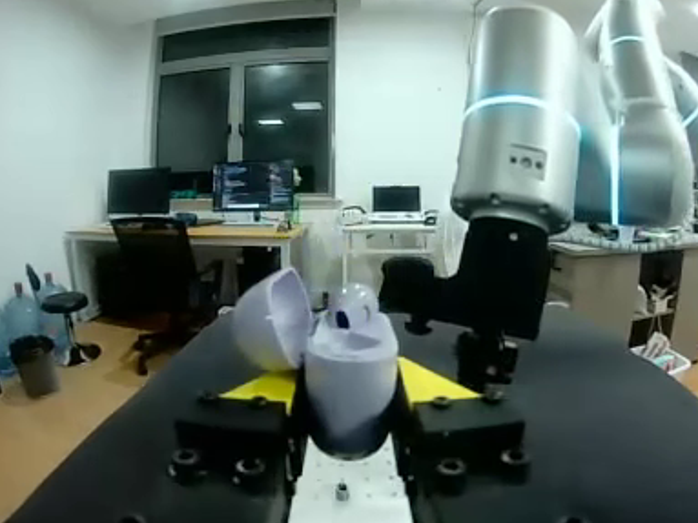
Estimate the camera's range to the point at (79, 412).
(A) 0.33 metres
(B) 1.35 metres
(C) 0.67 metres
B
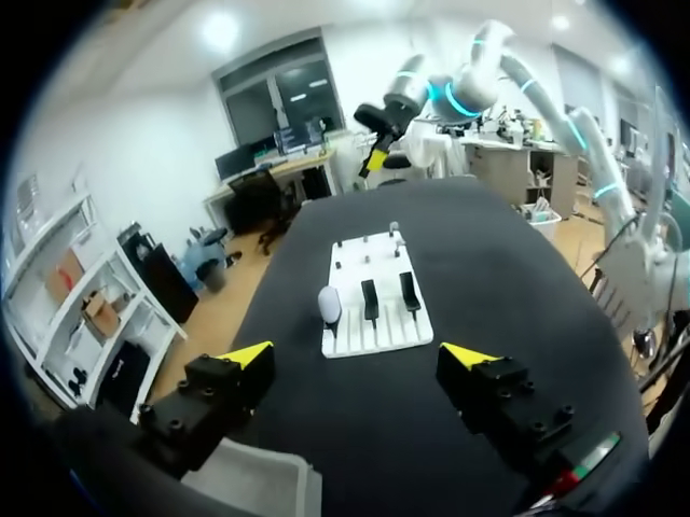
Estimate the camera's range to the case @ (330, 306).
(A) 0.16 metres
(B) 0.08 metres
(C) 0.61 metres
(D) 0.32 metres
D
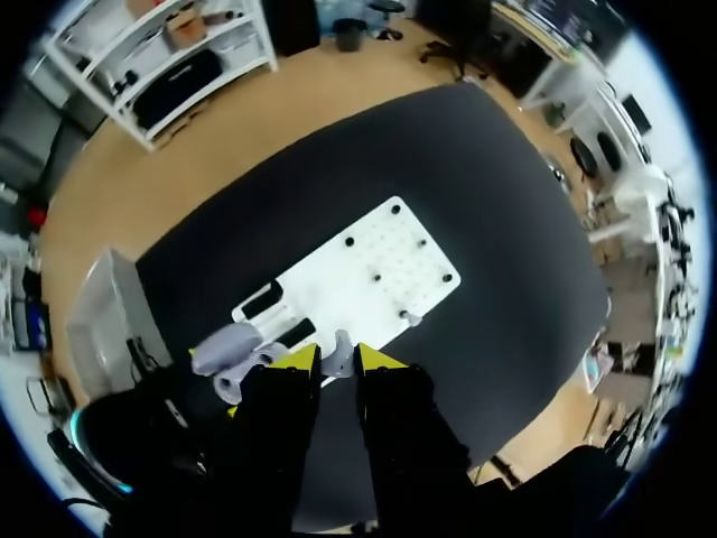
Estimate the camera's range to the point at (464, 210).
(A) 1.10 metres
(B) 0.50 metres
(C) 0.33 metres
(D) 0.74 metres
C
